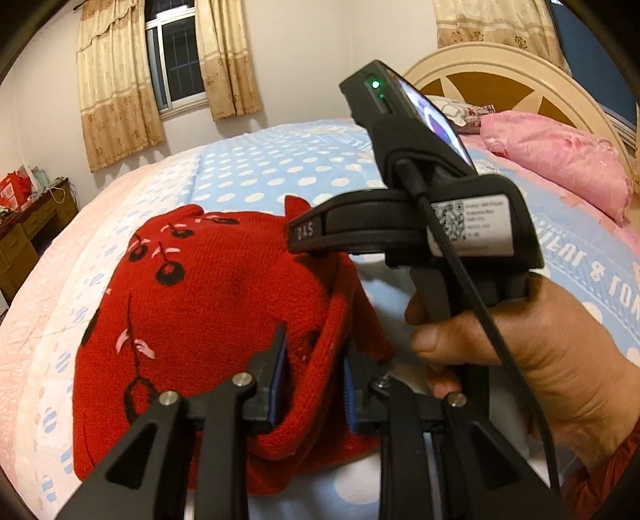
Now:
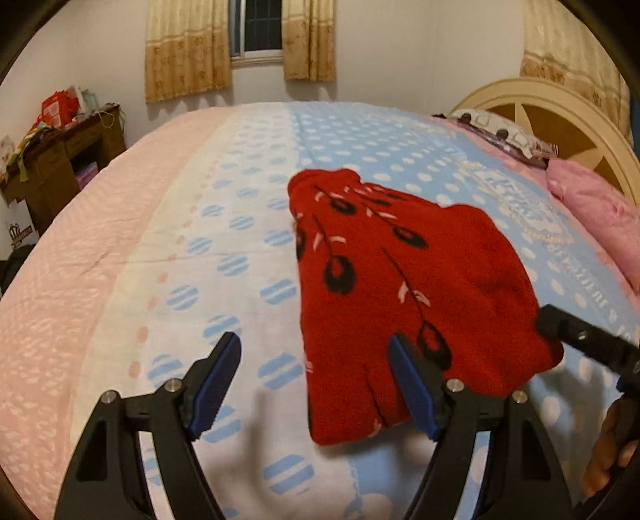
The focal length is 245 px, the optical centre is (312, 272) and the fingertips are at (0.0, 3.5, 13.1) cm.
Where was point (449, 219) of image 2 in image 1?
[262, 230]
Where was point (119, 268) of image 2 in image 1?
[37, 342]
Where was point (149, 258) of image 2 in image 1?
[52, 331]
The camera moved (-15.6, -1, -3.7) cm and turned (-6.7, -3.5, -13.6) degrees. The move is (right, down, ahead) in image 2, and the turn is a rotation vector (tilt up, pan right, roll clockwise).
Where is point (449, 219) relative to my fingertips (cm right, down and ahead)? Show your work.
Same point in image 1: (262, 230)
Lens distortion: too large to triangulate
Estimated depth ≈ 19.9 cm
Right of the camera ≈ 12.8 cm
Down from the camera ≈ -5.0 cm
From the fingertips = (right, down, depth) - fingertips = (12.8, -5.0, 19.9) - (0.0, 3.5, 13.1) = (12.8, -8.5, 6.8) cm
Between the fingers? no
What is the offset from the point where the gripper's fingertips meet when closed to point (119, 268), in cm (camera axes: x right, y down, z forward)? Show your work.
Same point in image 1: (37, 342)
Lens distortion: too large to triangulate
Estimated depth ≈ 22.2 cm
Right of the camera ≈ -22.7 cm
Down from the camera ≈ -0.5 cm
From the fingertips = (right, down, depth) - fingertips = (-22.7, -0.5, 22.2) - (0.0, 3.5, 13.1) = (-22.7, -4.0, 9.1) cm
Between the fingers? no
